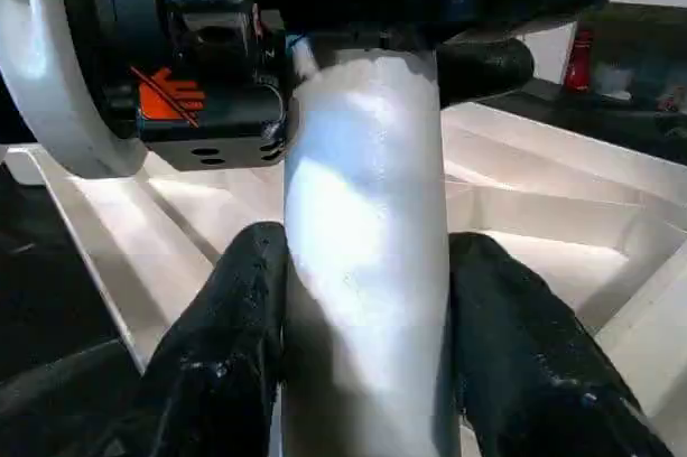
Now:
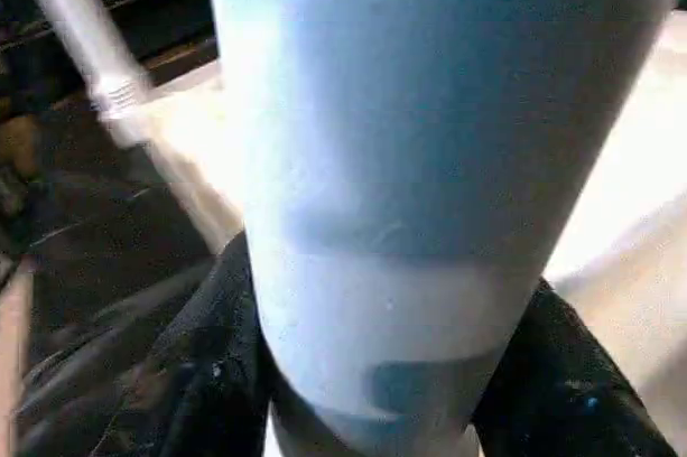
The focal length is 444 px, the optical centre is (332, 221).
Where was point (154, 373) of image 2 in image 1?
on the gripper
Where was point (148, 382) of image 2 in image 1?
on the gripper
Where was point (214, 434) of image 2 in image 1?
on the gripper
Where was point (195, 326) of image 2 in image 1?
on the gripper
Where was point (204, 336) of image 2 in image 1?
on the gripper
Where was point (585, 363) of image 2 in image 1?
on the gripper
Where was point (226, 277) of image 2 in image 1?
on the gripper
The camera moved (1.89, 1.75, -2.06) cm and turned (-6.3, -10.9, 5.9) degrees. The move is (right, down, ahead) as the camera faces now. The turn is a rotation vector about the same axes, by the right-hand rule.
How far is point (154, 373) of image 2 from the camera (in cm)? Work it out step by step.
Match in image 1: it moves with the camera, so can't triangulate
Estimated depth: about 6.0 cm
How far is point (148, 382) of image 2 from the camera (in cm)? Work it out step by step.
Match in image 1: it moves with the camera, so can't triangulate
Estimated depth: about 5.9 cm
